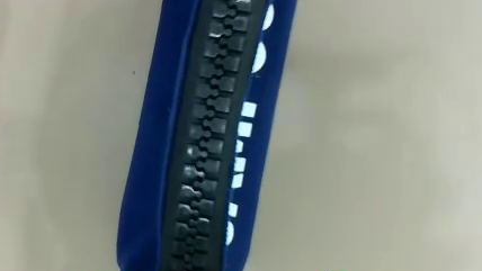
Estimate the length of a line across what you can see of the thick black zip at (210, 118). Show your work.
Actual size: about 2.3 cm
Edges: (179, 113), (238, 123)
Size in the image = sqrt((238 - 179)^2 + (123 - 113)^2) = 60 px
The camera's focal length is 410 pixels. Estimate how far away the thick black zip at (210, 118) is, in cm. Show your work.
Depth = focal length * actual size / size in the image = 410 * 2.3 / 60 = 15.7 cm
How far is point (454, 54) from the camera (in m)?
0.234
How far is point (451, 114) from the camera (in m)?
0.242
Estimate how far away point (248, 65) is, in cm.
15.0
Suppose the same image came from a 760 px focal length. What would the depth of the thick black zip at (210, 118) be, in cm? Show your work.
Depth = focal length * actual size / size in the image = 760 * 2.3 / 60 = 29.1 cm
